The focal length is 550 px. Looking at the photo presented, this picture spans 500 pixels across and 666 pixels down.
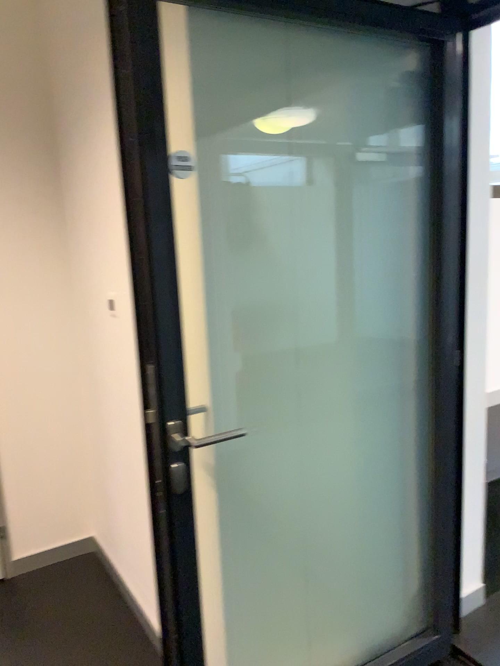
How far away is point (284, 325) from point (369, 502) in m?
0.69

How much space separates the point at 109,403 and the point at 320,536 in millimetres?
912

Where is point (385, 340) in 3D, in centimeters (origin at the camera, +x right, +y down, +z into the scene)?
(43, 5, 174)

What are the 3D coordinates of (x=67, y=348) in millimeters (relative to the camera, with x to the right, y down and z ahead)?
(-849, 108, 2596)

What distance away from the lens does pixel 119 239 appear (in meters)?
1.22

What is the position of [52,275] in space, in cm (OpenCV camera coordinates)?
(-90, -23, 254)

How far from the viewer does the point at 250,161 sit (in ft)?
4.63

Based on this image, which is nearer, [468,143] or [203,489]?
[203,489]

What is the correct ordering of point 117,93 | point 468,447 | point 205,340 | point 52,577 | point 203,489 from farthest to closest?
point 52,577
point 468,447
point 203,489
point 205,340
point 117,93

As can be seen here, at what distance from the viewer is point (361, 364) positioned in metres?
1.70

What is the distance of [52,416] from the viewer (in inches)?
103

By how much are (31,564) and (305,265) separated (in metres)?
2.06

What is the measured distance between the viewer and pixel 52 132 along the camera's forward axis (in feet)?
7.92

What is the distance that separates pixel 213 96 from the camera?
133 cm

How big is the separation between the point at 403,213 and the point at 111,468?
1450 millimetres

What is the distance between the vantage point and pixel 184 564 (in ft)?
4.47

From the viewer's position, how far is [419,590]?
1896 millimetres

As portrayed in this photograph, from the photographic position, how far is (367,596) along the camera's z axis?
1.82 m

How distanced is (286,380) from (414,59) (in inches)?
39.6

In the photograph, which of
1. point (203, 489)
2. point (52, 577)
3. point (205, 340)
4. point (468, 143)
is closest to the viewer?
point (205, 340)

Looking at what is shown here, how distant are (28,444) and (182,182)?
1747mm

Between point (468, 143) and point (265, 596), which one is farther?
point (468, 143)

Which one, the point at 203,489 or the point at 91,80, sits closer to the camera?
the point at 203,489
